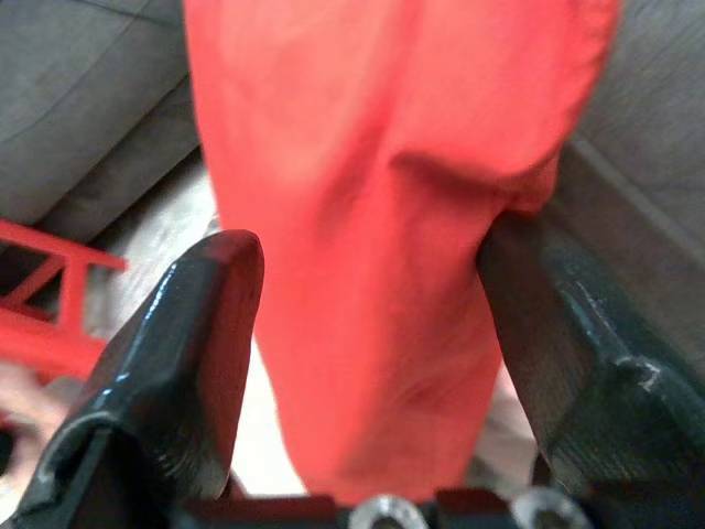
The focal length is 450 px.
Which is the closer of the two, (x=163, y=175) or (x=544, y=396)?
(x=544, y=396)

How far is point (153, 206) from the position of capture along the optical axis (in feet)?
3.29

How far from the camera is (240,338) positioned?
78mm

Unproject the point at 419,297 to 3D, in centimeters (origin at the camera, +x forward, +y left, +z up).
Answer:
(10.2, -1.6, -0.9)

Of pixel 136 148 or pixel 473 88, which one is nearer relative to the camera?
pixel 473 88

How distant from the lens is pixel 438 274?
97mm

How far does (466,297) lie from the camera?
101 mm

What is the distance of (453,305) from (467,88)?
0.157 feet

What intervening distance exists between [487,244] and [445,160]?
0.061ft

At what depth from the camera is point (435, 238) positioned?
0.09 metres

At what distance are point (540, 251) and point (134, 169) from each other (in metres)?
0.98

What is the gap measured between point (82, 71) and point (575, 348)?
0.93 meters

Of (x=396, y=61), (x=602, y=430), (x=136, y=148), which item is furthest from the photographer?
(x=136, y=148)

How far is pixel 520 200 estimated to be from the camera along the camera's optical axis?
0.09m

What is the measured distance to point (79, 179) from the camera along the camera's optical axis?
898 mm

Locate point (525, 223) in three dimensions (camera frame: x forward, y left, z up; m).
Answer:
(0.080, -0.032, 0.006)

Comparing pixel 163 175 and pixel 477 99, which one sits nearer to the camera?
pixel 477 99

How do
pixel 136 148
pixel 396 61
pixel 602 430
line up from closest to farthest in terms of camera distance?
pixel 602 430 < pixel 396 61 < pixel 136 148

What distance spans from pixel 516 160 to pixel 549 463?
0.05 metres

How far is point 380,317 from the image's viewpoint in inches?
4.40

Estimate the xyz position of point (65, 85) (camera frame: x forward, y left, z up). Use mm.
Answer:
(775, 495, 297)

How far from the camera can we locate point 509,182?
81 millimetres

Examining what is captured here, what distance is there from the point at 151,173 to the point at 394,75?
956 millimetres
